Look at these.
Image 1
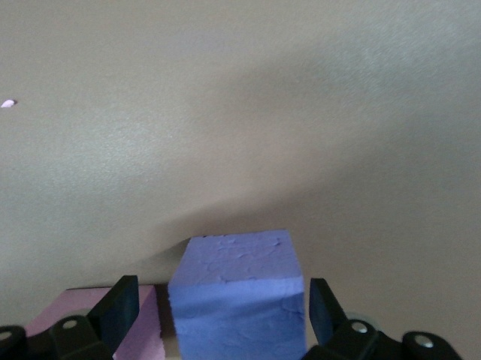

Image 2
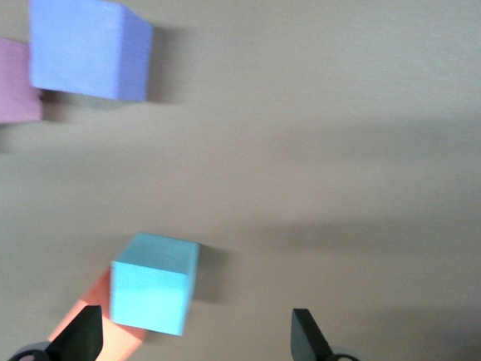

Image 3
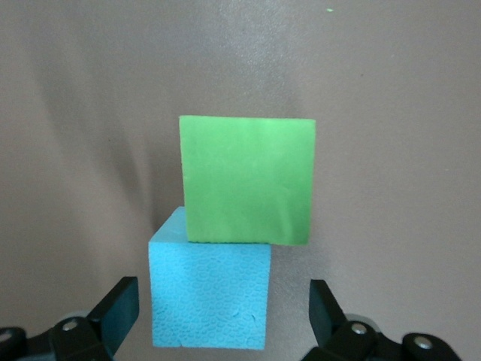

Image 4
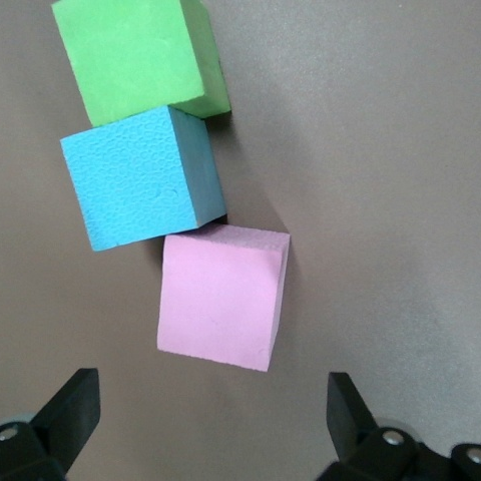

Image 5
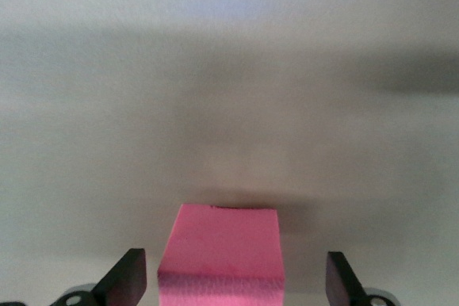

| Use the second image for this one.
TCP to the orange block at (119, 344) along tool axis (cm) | 11 |
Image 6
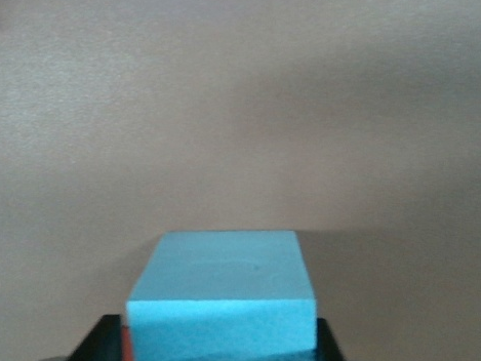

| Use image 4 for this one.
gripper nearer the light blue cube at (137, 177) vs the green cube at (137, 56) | light blue cube |
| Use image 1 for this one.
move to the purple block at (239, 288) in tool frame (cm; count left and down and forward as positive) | -1, -2, -3 |
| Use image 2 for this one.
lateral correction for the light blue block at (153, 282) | left |
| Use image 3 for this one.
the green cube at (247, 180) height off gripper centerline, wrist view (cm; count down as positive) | -7 |
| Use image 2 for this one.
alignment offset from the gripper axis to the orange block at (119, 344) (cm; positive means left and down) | 8, 7 |
